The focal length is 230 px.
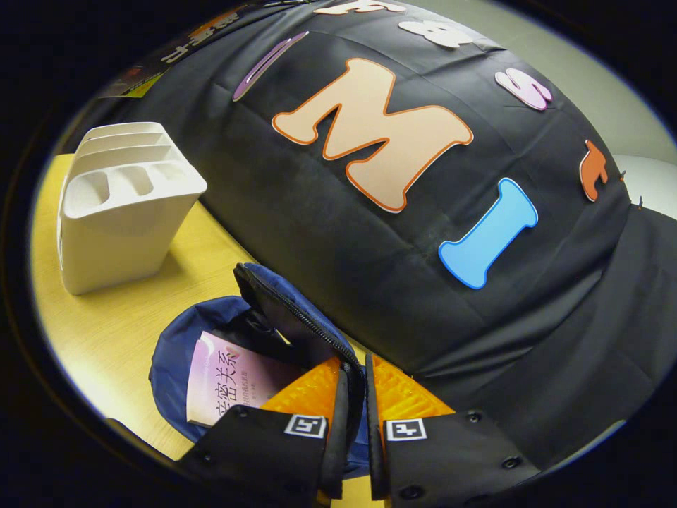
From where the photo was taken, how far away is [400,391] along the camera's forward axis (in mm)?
85

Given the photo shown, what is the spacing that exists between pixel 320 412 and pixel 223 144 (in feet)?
2.279

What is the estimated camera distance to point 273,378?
0.799 ft

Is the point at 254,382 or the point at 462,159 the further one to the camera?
the point at 462,159

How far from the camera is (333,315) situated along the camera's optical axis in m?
0.559

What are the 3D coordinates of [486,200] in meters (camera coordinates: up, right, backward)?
(0.138, 0.322, -0.405)

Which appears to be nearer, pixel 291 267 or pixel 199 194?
pixel 199 194

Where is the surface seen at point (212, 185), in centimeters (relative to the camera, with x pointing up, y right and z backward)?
(22.7, -37.7, -56.1)

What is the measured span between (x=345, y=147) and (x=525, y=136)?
0.453 m

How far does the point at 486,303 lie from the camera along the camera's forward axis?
0.458 meters

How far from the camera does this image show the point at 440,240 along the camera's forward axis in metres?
0.446

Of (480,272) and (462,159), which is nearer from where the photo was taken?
(462,159)

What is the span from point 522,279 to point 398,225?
1.221 feet

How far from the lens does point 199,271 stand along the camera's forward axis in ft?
1.320

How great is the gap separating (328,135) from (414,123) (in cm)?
18.3

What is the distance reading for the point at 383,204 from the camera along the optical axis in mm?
449

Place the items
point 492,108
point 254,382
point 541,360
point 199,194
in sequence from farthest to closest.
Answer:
1. point 541,360
2. point 492,108
3. point 199,194
4. point 254,382

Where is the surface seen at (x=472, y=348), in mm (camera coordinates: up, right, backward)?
(-296, 360, -487)

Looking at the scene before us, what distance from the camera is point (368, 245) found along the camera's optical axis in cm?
48.1

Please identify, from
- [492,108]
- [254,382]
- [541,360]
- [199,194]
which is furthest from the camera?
[541,360]

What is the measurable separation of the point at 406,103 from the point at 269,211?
42.1 cm

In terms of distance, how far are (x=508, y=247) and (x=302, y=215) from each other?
49.3 centimetres

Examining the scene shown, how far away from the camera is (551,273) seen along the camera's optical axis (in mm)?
414
